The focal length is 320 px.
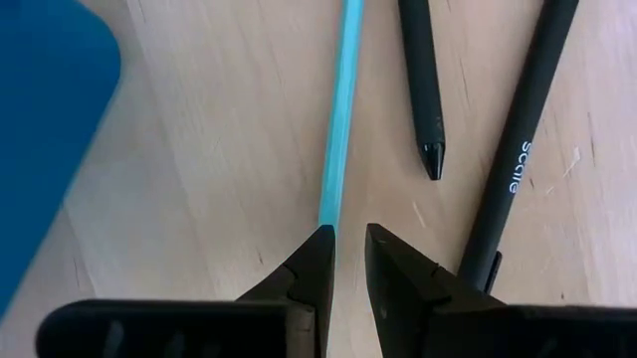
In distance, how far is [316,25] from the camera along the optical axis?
11.9 cm

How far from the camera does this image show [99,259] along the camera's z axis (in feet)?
0.425

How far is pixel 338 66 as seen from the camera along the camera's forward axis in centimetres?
11.7

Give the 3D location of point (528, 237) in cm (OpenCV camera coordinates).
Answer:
(8.0, 2.1, 12.4)

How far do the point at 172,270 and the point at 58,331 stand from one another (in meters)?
0.098

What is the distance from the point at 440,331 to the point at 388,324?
3.4 centimetres

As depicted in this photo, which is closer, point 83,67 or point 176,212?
point 83,67

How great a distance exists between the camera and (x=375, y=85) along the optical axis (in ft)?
0.395

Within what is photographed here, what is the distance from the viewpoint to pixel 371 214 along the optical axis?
4.91 inches

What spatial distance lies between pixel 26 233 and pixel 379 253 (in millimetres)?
133

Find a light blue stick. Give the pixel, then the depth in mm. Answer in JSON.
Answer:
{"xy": [340, 109], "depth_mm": 118}

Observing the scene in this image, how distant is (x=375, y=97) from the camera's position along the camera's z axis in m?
0.121

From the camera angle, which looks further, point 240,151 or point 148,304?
point 240,151

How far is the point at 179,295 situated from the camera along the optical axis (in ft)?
0.426

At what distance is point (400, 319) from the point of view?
74 millimetres

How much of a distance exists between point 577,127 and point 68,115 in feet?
0.598

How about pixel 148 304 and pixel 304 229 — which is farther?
pixel 304 229

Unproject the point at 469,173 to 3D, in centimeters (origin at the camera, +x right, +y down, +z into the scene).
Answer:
(5.6, -0.4, 12.2)
